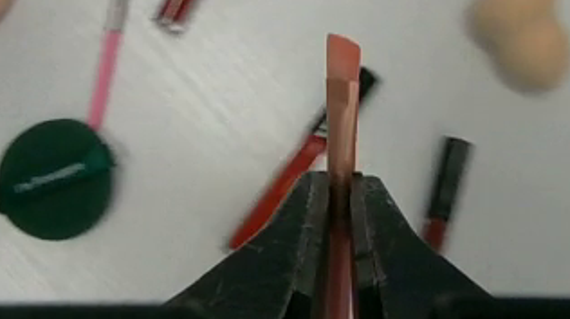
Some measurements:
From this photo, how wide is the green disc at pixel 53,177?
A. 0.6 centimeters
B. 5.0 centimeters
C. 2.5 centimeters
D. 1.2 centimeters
B.
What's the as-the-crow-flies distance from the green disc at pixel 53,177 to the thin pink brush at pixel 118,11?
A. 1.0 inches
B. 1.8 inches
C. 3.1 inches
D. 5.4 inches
C.
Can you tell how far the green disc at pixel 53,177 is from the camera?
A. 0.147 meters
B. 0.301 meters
B.
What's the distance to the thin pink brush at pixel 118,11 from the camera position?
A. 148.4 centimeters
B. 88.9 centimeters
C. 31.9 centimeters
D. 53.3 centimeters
C.
